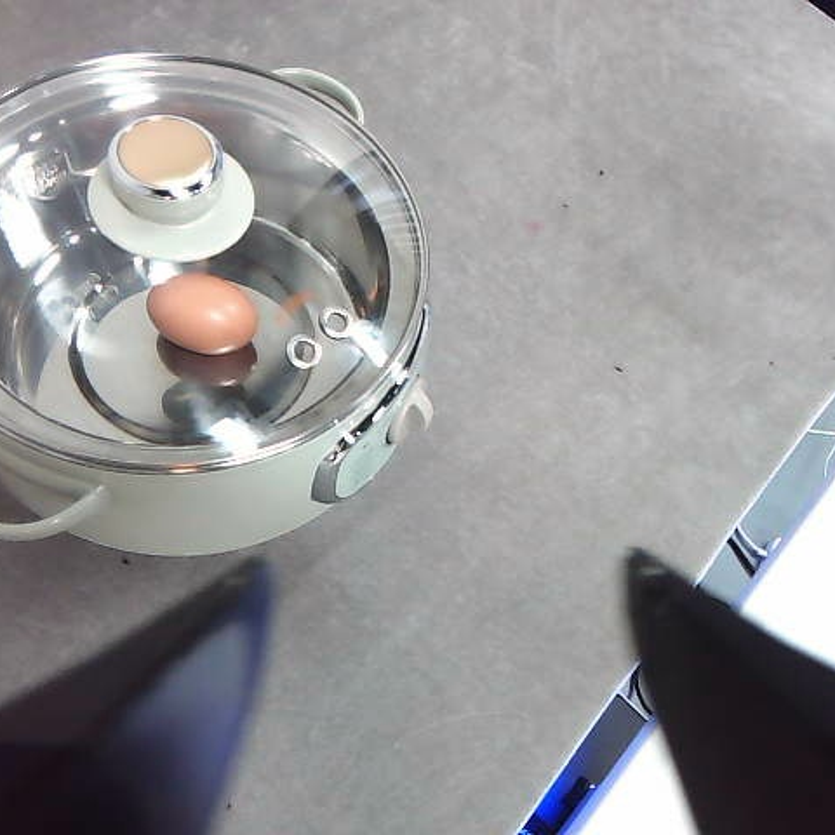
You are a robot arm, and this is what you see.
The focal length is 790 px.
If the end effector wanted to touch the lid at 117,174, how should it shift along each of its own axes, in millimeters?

left 136, then up 51, then forward 229

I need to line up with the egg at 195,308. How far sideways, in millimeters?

left 133

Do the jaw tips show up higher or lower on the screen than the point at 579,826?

higher

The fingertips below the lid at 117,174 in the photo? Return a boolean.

true

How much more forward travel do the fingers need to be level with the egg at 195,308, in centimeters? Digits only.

30.0

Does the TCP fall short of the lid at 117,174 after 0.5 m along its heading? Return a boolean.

false

